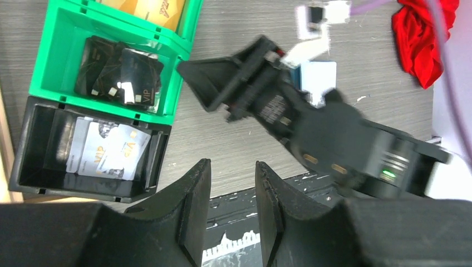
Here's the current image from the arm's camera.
(1) When the wrist drifts right in the image from above the dark card located at (99, 47), is it going away from or toward the pale whitish card located at (316, 70)? Format: JSON
Solution: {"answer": "toward"}
(2) A point one quarter of the way from the dark card located at (99, 47) toward the pale whitish card located at (316, 70) lies on which side of the dark card located at (99, 47), right or left? Format: JSON
Solution: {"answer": "right"}
